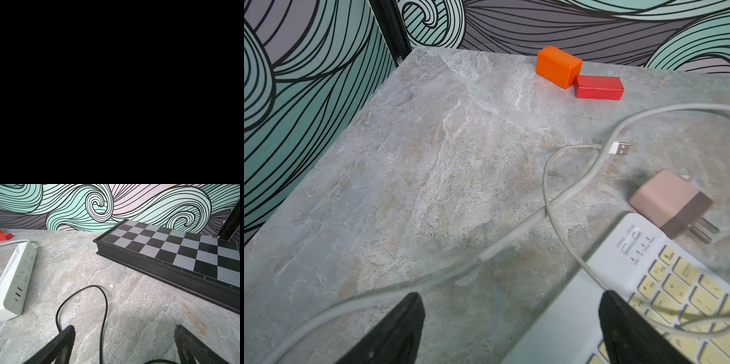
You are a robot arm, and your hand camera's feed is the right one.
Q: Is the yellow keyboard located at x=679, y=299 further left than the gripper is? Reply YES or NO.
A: NO
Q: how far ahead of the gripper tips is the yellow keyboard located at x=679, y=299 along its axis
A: about 3.5 centimetres
